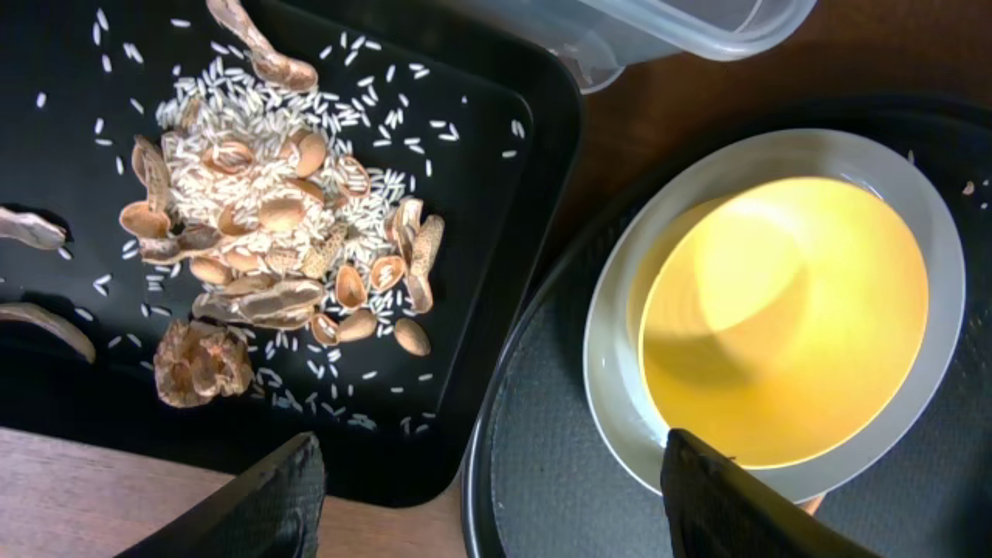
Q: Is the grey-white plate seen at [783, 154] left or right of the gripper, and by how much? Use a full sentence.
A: To be in line with the grey-white plate seen at [783, 154], the fingertips should slide 0.12 m right.
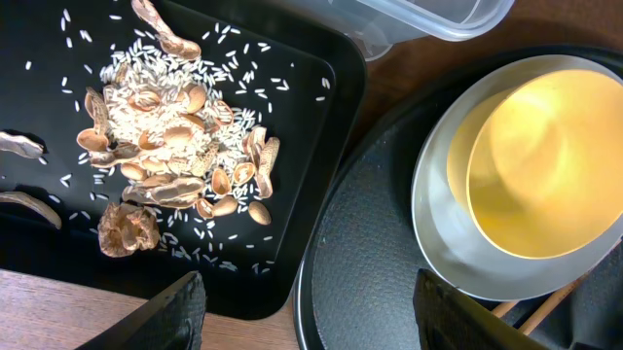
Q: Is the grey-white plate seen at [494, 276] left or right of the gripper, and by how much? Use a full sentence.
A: To be in line with the grey-white plate seen at [494, 276], the fingertips should slide 0.15 m right.
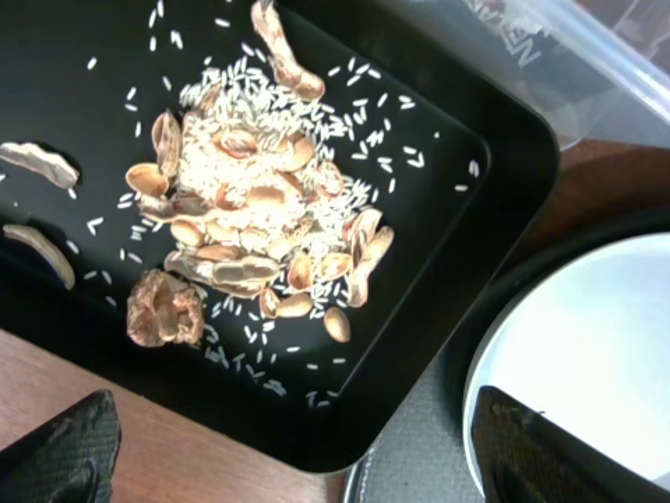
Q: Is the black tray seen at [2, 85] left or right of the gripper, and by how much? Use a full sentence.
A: To be in line with the black tray seen at [2, 85], the fingertips should slide 0.13 m left.
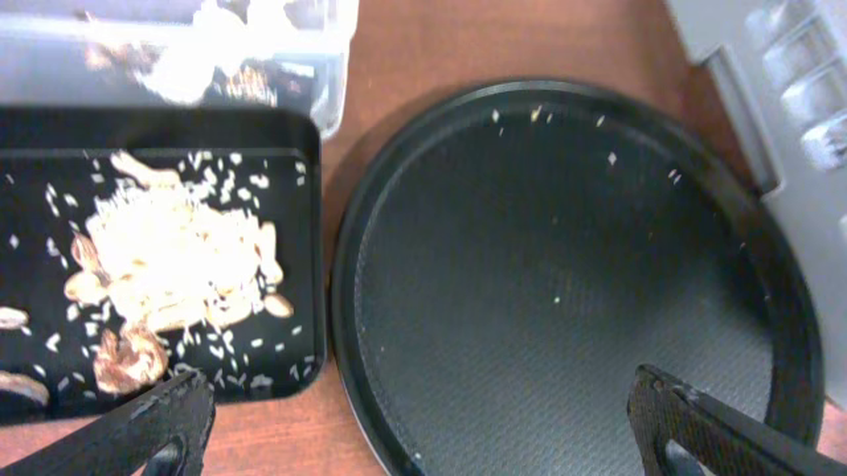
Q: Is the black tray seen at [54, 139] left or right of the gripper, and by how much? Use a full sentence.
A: To be in line with the black tray seen at [54, 139], the fingertips should slide 0.25 m left.
